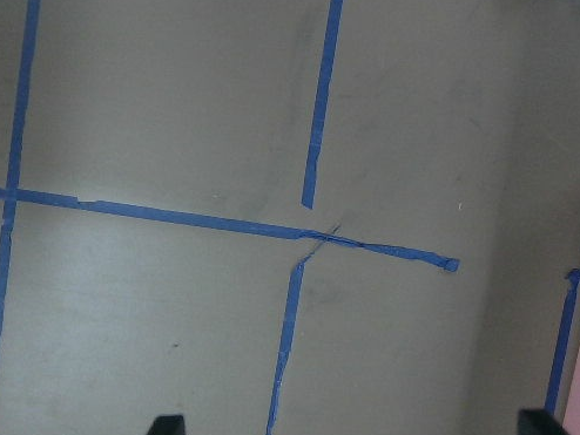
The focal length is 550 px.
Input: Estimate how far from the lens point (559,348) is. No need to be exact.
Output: 46 centimeters
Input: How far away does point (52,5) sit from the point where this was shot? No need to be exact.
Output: 45 centimeters
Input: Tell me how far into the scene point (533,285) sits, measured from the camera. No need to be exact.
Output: 46 centimeters
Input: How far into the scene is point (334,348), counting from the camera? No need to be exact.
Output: 46 centimeters
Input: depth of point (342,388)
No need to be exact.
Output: 46 centimeters
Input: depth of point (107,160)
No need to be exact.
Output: 45 centimeters
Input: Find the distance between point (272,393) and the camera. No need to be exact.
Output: 46 centimeters
